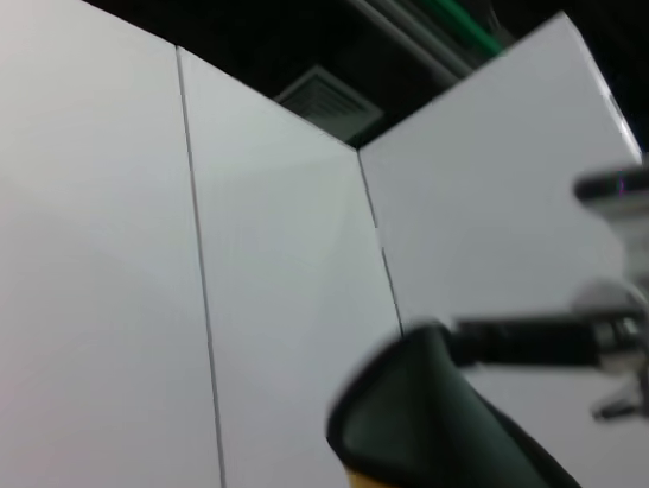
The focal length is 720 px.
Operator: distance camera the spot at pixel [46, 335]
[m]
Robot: 0.615 meters.
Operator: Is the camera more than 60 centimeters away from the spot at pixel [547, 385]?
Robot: Yes.
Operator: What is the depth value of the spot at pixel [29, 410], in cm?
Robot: 57.1 centimeters.
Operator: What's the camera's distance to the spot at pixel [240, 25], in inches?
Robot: 106.1 inches.
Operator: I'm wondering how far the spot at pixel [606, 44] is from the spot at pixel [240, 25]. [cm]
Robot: 194.9 centimeters.
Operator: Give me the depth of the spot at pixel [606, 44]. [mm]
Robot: 3615 millimeters.
